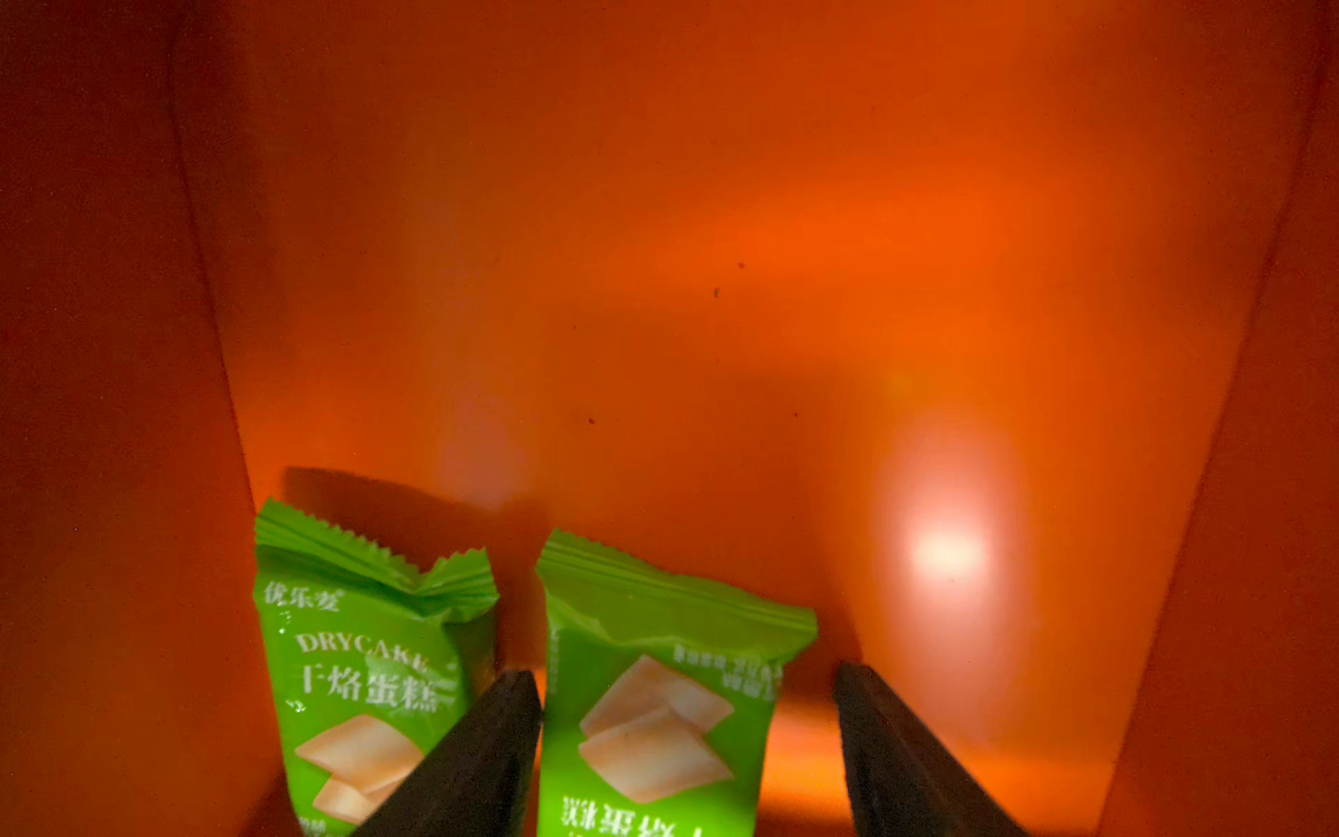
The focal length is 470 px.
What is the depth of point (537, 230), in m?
0.082
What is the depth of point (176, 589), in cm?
9.1
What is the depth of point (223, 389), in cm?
9.9
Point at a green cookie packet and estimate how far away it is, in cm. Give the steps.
Pixel: (671, 649)
Opposite edges: (547, 684), (780, 684)
Size in pixels = 780 - 547 = 233 px
True size ≈ 4.2 cm
Depth = focal length * true size / size in pixels = 470 * 4.2 / 233 = 8.5 cm
